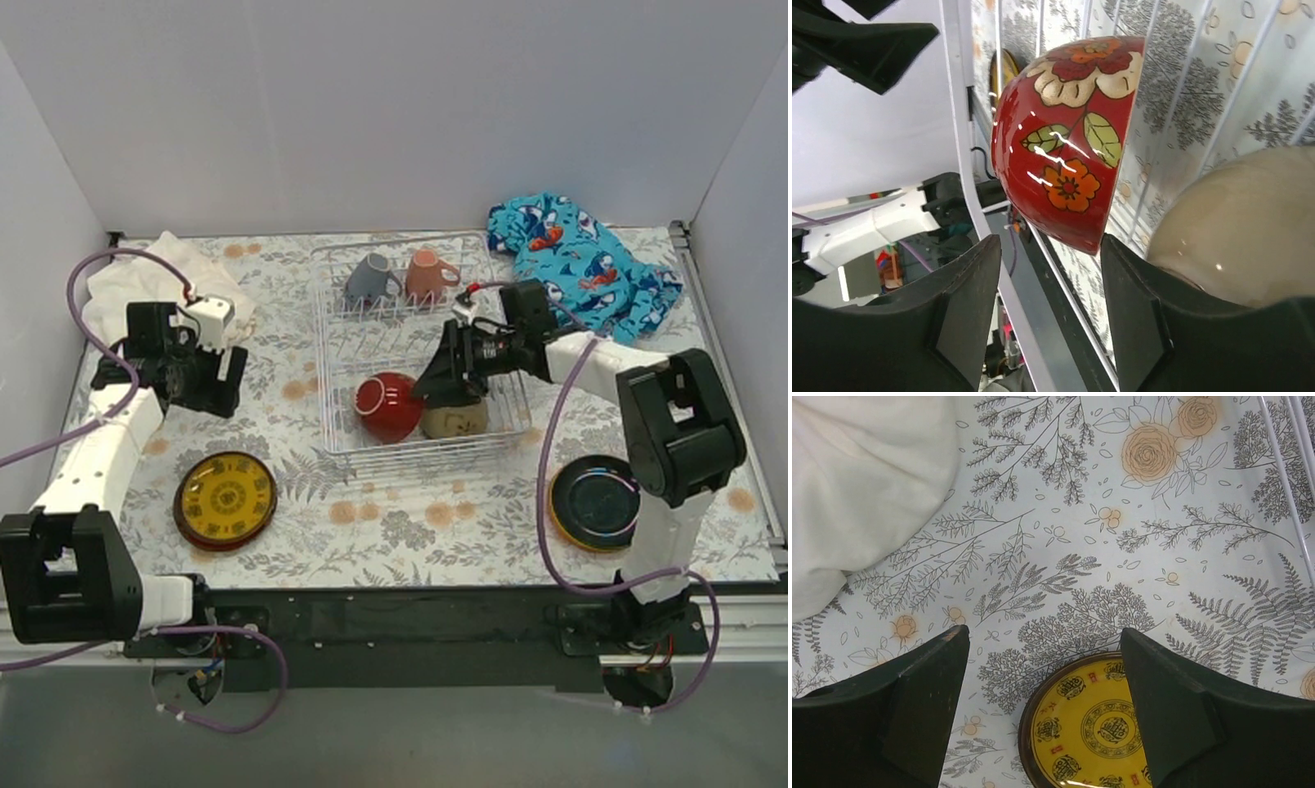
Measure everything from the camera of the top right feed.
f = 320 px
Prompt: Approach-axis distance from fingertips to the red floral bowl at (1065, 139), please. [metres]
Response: 0.013 m

